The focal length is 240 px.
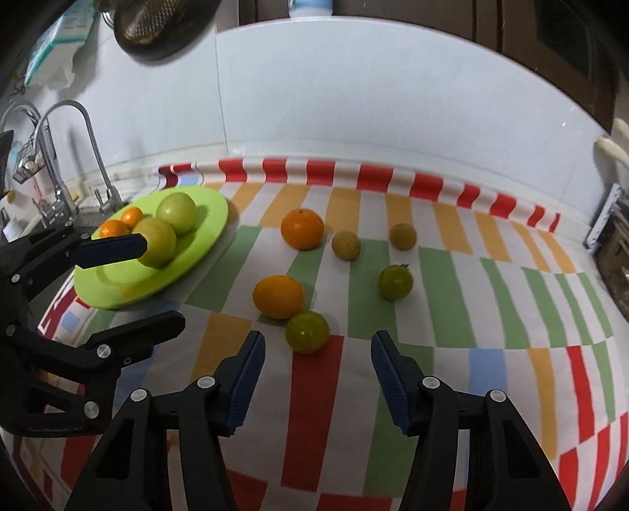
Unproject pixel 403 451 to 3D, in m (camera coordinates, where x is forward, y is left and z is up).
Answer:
(0.111, -0.052, -0.110)

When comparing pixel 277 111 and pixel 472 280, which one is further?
pixel 277 111

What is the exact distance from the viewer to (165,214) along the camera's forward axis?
216 millimetres

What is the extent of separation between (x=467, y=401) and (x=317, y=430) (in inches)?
3.68

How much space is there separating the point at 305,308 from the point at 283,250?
72 mm

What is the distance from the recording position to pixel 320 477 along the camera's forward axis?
0.334ft

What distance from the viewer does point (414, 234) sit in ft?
0.733

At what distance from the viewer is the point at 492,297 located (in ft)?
0.626

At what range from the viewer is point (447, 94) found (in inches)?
8.48

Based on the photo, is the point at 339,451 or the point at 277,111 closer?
the point at 339,451

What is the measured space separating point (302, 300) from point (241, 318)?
0.051 meters

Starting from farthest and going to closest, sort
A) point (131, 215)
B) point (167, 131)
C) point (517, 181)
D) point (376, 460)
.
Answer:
point (167, 131) > point (517, 181) > point (131, 215) > point (376, 460)

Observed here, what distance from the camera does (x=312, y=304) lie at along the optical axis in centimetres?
19.0

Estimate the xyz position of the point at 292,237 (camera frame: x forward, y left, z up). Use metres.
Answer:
(0.222, 0.023, 0.031)

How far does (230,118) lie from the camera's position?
0.955 feet

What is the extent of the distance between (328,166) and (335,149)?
0.104 ft

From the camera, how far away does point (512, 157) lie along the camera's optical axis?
243 mm

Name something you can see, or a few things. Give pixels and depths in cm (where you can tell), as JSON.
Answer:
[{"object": "lime-green plate", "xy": [208, 204], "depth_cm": 27.1}, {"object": "tap", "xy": [96, 145]}, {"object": "cloth", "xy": [444, 298], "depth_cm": 19.2}, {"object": "tangerine", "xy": [301, 229], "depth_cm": 21.8}]
